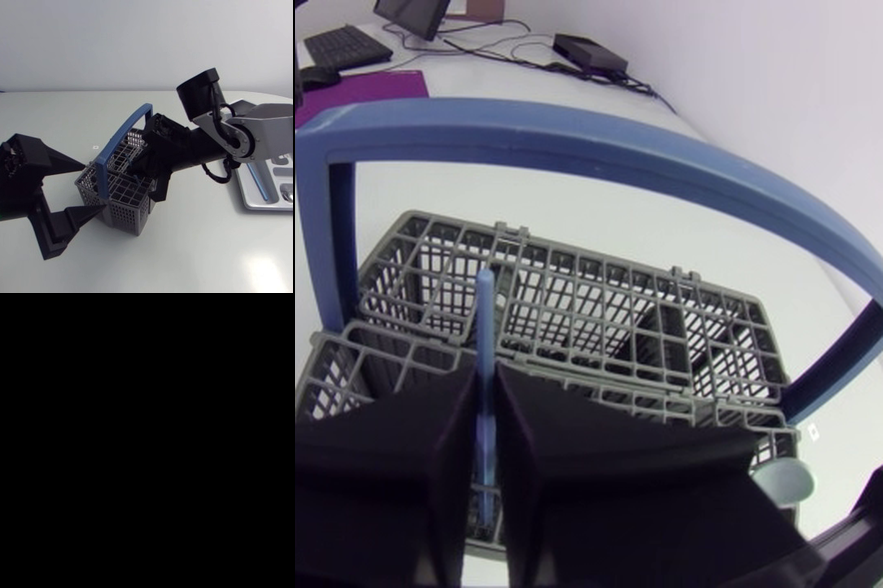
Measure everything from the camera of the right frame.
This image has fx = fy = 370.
Checking the spot at [477, 170] against the thin blue utensil at [485, 319], the farther from the camera turns out to be the spot at [477, 170].
Straight-line distance, the thin blue utensil at [485, 319] to the spot at [306, 18]: 272.2 centimeters.
Looking at the spot at [485, 175] and the spot at [306, 18], the one further back is the spot at [306, 18].
The spot at [807, 252] lies at roughly 55.9 centimeters from the camera.
